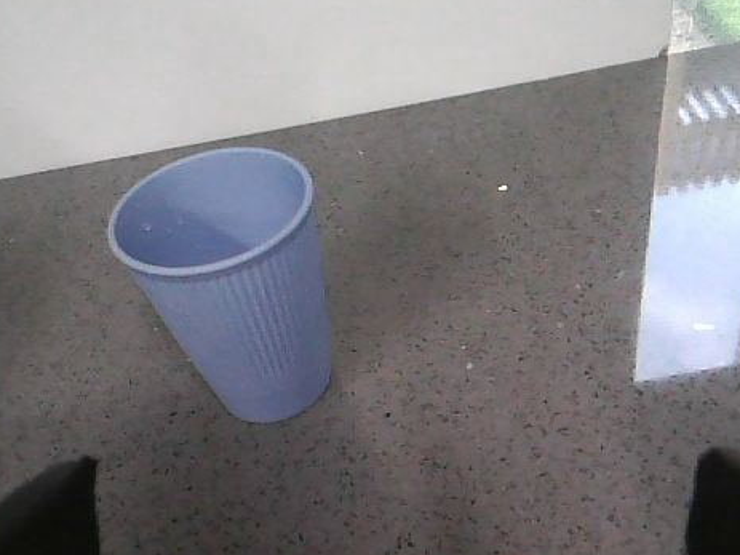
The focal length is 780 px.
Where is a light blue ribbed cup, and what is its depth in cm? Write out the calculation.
Pixel: (214, 234)
Edges: (175, 162), (328, 375)
Size in the image = √((328 − 175)² + (375 − 162)²) = 262 px
Real size ≈ 11.6 cm
Distance = focal length × real size ÷ size in the image = 780 × 11.6 ÷ 262 = 34.5 cm
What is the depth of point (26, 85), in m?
0.513
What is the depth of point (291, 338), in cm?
32.5
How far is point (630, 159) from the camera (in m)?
0.478
